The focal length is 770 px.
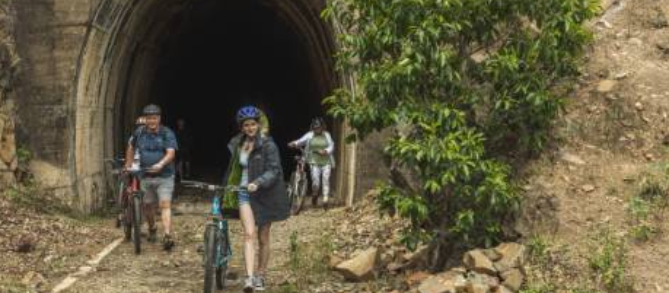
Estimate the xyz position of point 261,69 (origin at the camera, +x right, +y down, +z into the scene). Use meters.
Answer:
(-2.75, -2.91, 28.70)

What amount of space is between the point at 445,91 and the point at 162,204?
12.7ft

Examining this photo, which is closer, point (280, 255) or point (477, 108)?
point (477, 108)

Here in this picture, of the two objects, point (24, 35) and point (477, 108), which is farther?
point (24, 35)

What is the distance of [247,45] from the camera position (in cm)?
2532

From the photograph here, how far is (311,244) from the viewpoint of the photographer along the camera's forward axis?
10.2 metres

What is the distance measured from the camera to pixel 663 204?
763cm

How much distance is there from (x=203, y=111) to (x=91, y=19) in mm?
16358

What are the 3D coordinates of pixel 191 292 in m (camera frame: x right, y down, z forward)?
(-1.44, 1.47, 7.68)

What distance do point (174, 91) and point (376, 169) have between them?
11.6 m

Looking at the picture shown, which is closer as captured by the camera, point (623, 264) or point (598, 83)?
point (623, 264)

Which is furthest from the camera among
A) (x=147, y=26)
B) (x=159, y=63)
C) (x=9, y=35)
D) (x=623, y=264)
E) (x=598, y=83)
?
(x=159, y=63)

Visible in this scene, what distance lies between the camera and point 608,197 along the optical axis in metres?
7.99

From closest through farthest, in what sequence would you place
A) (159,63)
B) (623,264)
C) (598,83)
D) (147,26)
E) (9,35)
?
1. (623,264)
2. (598,83)
3. (9,35)
4. (147,26)
5. (159,63)

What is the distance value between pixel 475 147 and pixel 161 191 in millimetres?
4133

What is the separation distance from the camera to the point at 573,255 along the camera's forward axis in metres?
7.27

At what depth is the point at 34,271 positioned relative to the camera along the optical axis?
27.2 feet

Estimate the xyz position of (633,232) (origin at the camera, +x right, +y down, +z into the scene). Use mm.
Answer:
(2775, 798, 7377)

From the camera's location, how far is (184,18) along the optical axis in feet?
58.7

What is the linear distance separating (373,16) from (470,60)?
1.09 meters

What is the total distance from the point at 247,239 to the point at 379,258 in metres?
1.74

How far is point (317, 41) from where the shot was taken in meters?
16.1

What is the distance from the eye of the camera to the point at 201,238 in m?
10.9
